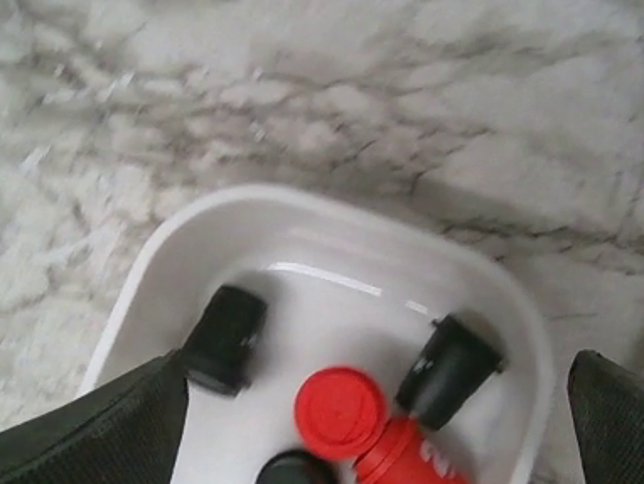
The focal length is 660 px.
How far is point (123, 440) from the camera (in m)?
0.112
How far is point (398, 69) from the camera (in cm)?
32.7
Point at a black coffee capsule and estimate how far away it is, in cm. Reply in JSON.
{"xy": [457, 358], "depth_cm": 26.6}
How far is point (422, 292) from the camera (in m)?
0.295
